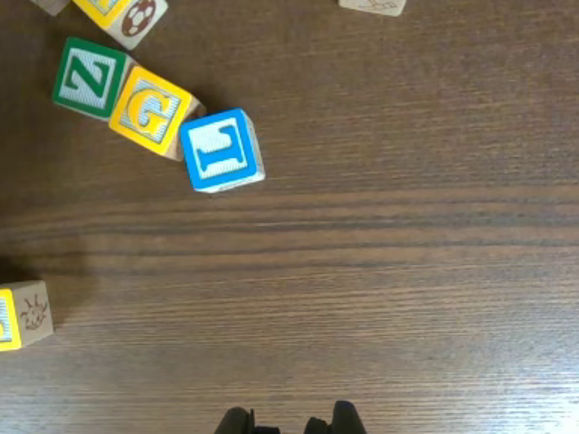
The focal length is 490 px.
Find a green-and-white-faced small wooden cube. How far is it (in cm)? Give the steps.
Position in the image: (97, 67)
Opposite edges: (80, 112), (102, 47)
Size in the image = sqrt((102 - 80)^2 + (112 - 47)^2) = 69 px
Actual size ≈ 3.1 cm
Distance = focal length * actual size / size in the image = 490 * 3.1 / 69 = 22.0 cm
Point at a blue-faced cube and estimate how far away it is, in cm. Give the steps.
Position in the image: (220, 145)
Opposite edges: (212, 114), (230, 188)
Size in the image = sqrt((230 - 212)^2 + (188 - 114)^2) = 76 px
Actual size ≈ 3.3 cm
Distance = focal length * actual size / size in the image = 490 * 3.3 / 76 = 21.3 cm
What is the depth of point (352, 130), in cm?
23.9
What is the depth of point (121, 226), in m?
0.257
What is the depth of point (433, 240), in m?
0.239
